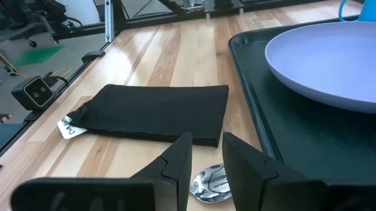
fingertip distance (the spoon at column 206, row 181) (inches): 4
